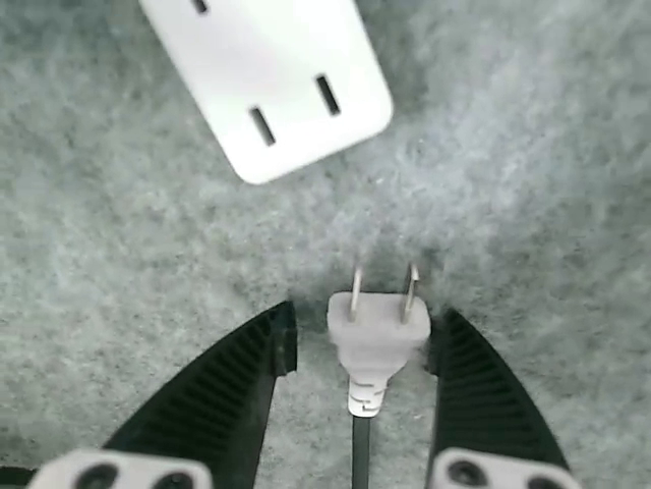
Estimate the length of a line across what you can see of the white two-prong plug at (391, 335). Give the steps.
Actual span ≈ 2.3 cm
Edges: (337, 350), (430, 325)
Span in pixels = √((430 − 337)² + (350 − 325)²) = 96 px
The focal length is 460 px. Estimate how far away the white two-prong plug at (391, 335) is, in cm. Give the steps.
Distance from the camera = focal length × actual span / span in pixels = 460 × 2.3 / 96 = 11.0 cm
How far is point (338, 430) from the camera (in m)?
0.141
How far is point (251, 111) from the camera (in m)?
0.075
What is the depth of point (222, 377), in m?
0.096
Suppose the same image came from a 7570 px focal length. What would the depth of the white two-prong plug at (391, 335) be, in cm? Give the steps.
Distance from the camera = focal length × actual span / span in pixels = 7570 × 2.3 / 96 = 181.4 cm
